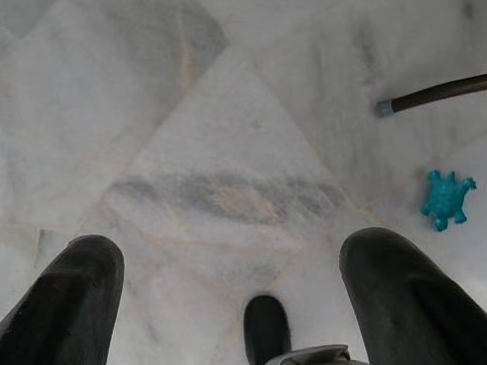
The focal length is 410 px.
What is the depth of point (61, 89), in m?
0.724
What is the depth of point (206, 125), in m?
0.681
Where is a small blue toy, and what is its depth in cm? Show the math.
Location: (445, 201)
Edge pixels: (442, 230), (454, 173)
Apparent size = sqrt((454 - 442)**2 + (230 - 173)**2) = 58 px
Actual size ~ 8.9 cm
Depth = focal length * actual size / apparent size = 410 * 8.9 / 58 = 62.9 cm
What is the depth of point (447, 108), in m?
0.636
